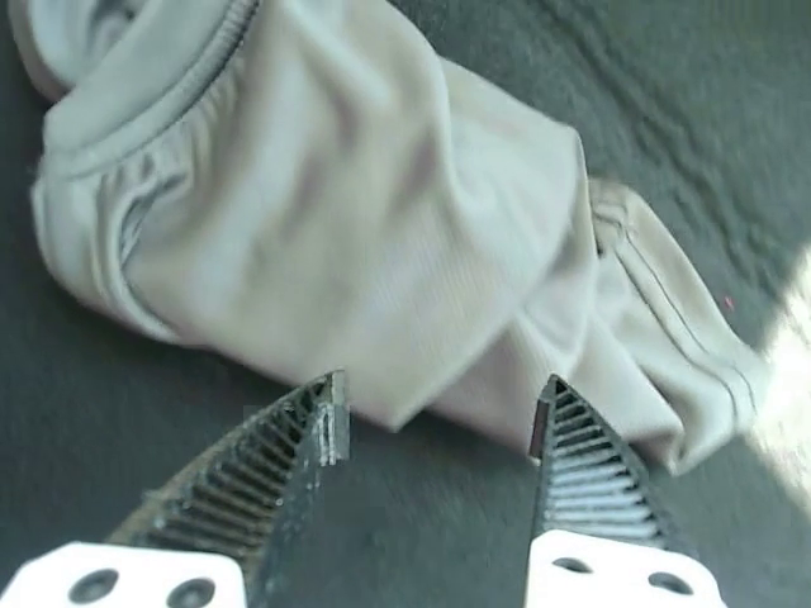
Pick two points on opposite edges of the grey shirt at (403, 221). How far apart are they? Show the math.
Actual size ≈ 23.4 cm
Edges: (32, 79), (757, 356)
Size in pixels = sqrt((757 - 32)^2 + (356 - 79)^2) = 776 px
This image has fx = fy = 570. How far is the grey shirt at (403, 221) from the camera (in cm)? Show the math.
Distance from the camera = focal length * actual size / size in pixels = 570 * 23.4 / 776 = 17.2 cm
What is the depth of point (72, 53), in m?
0.17
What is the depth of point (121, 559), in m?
0.07
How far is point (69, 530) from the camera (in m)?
0.19
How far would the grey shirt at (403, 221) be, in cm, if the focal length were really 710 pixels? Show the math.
Distance from the camera = focal length * actual size / size in pixels = 710 * 23.4 / 776 = 21.4 cm
